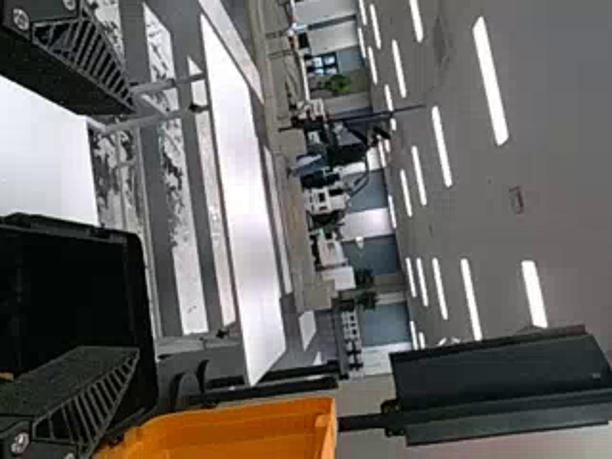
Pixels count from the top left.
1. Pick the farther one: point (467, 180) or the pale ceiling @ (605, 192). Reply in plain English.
Comparing the pale ceiling @ (605, 192) and point (467, 180), the more distant object is point (467, 180).
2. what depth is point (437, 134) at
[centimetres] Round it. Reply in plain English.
The estimated depth of point (437, 134) from the camera is 659 centimetres.
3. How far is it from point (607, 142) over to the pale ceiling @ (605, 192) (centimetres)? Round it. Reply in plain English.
The distance from point (607, 142) to the pale ceiling @ (605, 192) is 32 centimetres.
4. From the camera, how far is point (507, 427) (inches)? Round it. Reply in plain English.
From the lens, point (507, 427) is about 59 inches away.
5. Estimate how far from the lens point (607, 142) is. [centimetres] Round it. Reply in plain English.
Seen from the camera, point (607, 142) lies at a depth of 259 centimetres.
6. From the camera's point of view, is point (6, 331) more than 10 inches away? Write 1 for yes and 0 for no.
1
